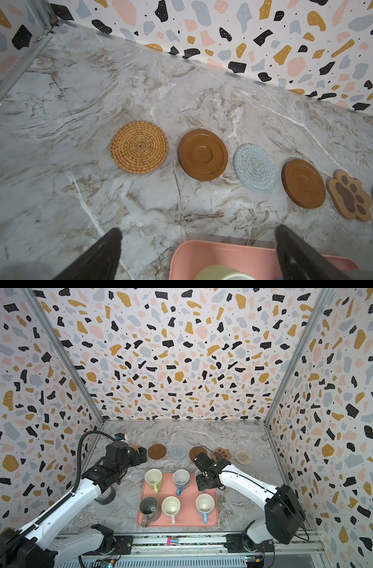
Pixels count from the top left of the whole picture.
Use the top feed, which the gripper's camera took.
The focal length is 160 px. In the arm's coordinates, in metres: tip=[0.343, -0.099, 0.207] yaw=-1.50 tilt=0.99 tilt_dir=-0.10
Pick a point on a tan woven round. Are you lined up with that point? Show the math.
Tan woven round: pixel (139, 147)
Going straight down, the gripper lands at: (166, 239)
Error right in the image ~ -0.067 m
Error up in the image ~ 0.149 m
Image right, in the arm's axes = (cos(yaw), sin(yaw)) = (cos(-1.50), sin(-1.50)) = (0.071, -0.997)
Image up, in the arm's axes = (-sin(yaw), cos(yaw)) = (0.997, 0.071)
Move = error right * image right + error up * image up = -0.067 * (0.071, -0.997) + 0.149 * (0.997, 0.071) = (0.144, 0.077) m
New position = tip + move = (0.343, -0.099) + (0.144, 0.077) = (0.487, -0.022) m
Distance to move = sqrt(0.144**2 + 0.077**2) = 0.163 m
Lined up (within 0.02 m)? 0.163 >= 0.02, so no
